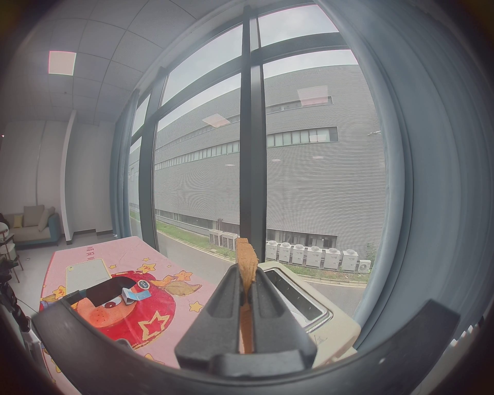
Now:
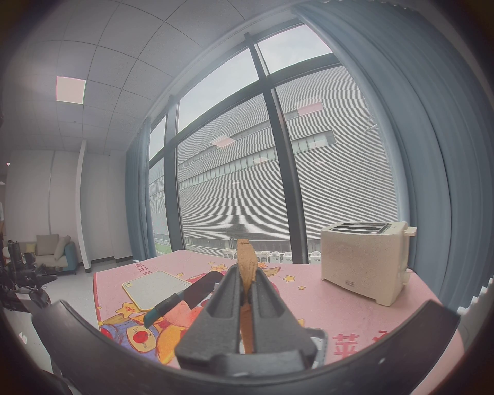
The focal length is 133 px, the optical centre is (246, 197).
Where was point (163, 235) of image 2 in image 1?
[137, 214]
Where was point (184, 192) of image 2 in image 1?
[157, 172]
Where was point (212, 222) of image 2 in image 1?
[178, 208]
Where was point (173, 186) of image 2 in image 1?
[148, 165]
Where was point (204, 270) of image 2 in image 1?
[134, 268]
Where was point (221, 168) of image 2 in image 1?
[191, 152]
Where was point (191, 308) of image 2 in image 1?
[96, 305]
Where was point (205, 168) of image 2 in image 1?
[177, 149]
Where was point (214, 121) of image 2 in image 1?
[193, 98]
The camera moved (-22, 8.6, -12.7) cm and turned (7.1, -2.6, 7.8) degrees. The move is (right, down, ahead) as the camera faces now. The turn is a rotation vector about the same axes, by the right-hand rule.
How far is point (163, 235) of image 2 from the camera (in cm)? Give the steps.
In image 1: (137, 214)
Lens distortion: too large to triangulate
Depth by eye ~ 183.4 cm
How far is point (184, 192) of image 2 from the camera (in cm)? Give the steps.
In image 1: (157, 172)
Lens distortion: too large to triangulate
Depth by eye ~ 155.5 cm
